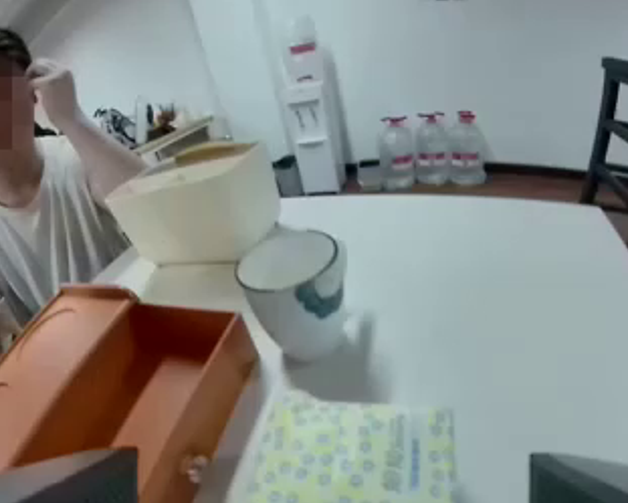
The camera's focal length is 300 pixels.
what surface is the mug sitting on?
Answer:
It's on a smooth white tabletop.
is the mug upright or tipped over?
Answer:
The mug is standing upright.
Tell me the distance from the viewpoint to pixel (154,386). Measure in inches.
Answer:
About 9.4 inches
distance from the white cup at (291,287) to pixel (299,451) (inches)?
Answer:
About 4.0 inches
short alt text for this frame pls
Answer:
Mug, boxes and yellow patterned packet on a table
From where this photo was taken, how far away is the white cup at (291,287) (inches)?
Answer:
About 7.8 inches
